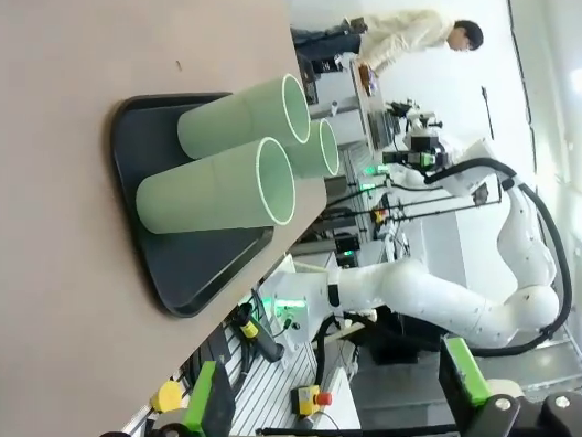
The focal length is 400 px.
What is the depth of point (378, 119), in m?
2.384
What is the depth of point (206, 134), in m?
0.465
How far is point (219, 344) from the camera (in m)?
0.724
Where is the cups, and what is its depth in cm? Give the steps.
Pixel: (216, 196)
Edge pixels: (203, 157), (227, 229)
Apparent size = √((227 − 203)² + (229 − 157)²) = 76 px
True size ≈ 7.2 cm
Distance from the camera = focal length × true size / apparent size = 400 × 7.2 / 76 = 37.9 cm
